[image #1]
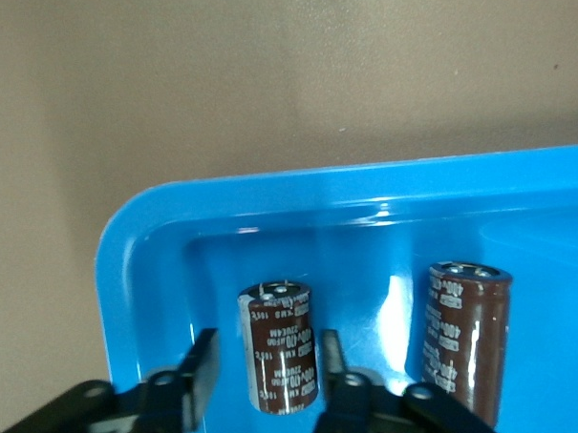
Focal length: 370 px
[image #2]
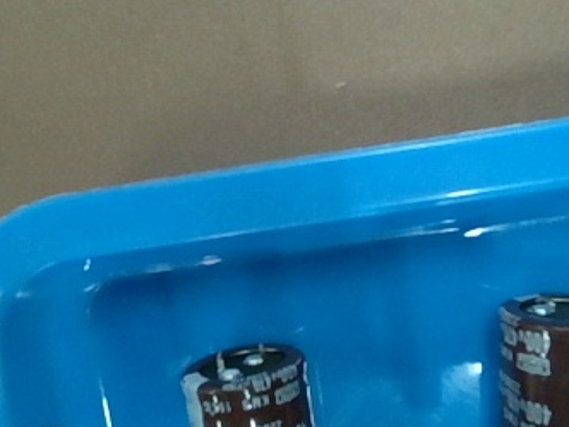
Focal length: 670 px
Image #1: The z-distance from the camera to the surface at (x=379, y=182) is 5.0 inches.
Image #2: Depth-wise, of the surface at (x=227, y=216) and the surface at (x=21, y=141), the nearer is the surface at (x=227, y=216).
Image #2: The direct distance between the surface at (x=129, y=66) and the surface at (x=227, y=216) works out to 2.2 inches.
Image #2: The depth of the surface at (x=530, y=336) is 5.7 inches.
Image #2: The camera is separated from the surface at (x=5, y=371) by 6.1 inches.
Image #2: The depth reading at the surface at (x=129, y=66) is 6.8 inches.
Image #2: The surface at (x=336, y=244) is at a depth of 6.7 inches.
